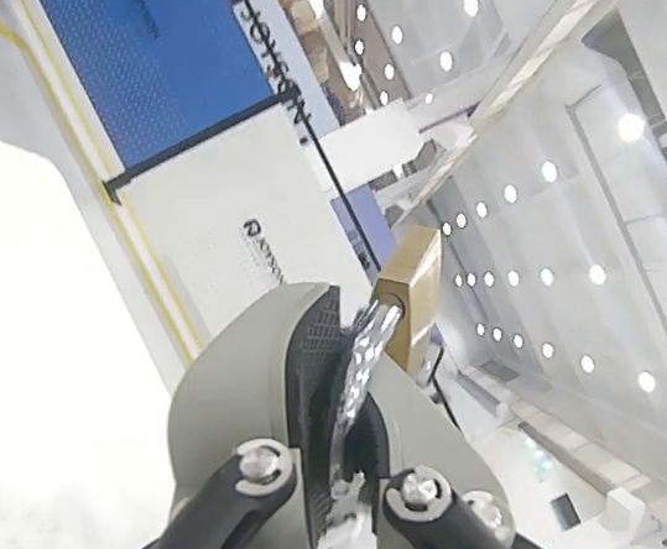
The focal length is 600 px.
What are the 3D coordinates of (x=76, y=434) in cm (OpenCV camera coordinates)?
(-22.6, 14.0, 51.0)

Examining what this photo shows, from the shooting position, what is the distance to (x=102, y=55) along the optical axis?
3249 mm

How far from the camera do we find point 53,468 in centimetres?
45.7

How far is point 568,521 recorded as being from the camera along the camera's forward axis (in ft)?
22.097

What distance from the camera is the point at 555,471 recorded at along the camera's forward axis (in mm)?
7074

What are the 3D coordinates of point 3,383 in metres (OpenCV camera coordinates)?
(-0.252, 0.083, 0.447)

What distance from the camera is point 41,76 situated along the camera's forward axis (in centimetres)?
307.9

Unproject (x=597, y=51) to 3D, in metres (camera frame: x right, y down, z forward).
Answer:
(2.571, -2.175, 5.873)

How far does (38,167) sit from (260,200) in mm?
2586

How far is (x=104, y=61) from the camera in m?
3.249

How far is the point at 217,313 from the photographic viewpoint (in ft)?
10.898

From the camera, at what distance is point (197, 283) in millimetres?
3316

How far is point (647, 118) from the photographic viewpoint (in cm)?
558.7
